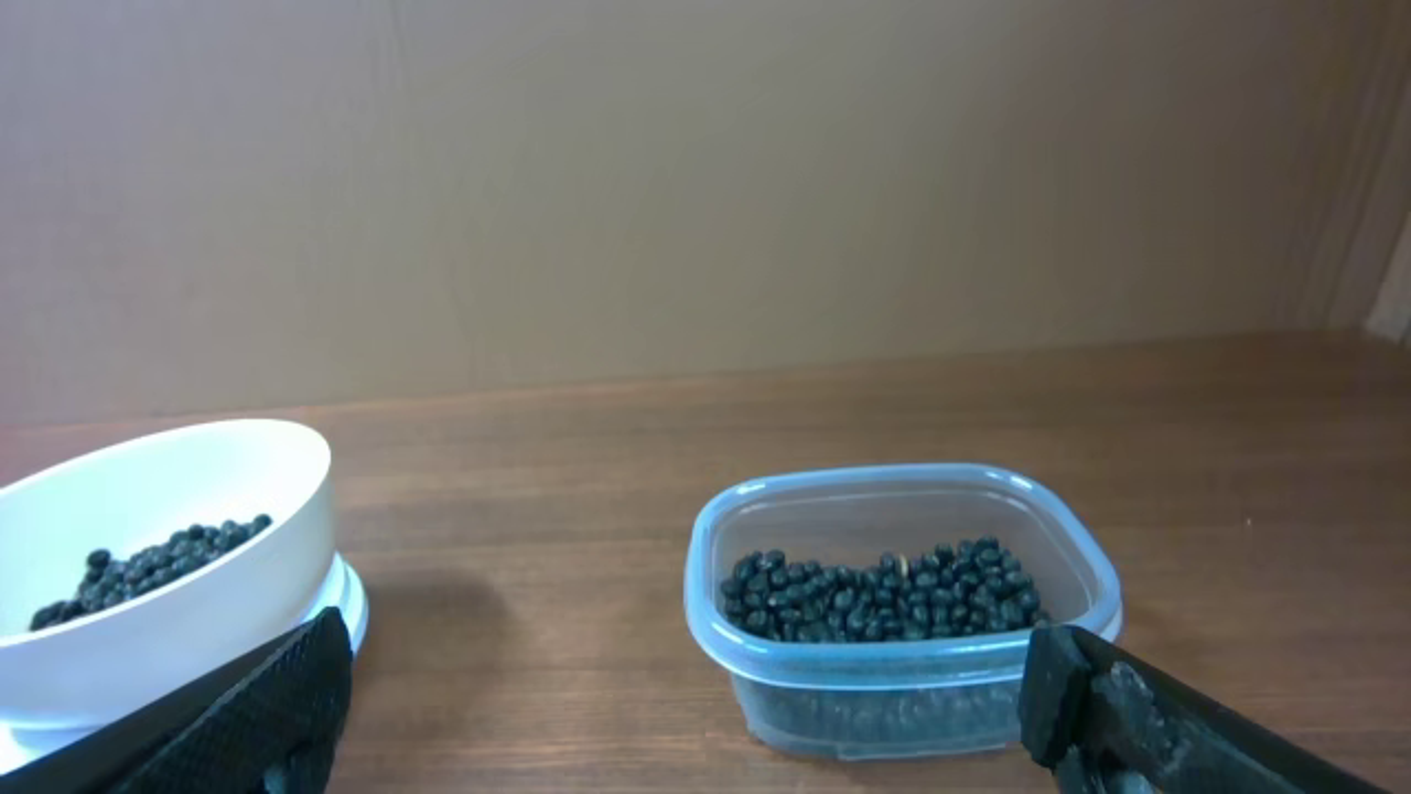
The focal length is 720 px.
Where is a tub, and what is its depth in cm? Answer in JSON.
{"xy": [905, 660], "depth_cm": 23.7}
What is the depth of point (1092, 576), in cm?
26.2
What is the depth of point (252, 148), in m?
0.555
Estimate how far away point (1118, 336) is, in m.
0.612
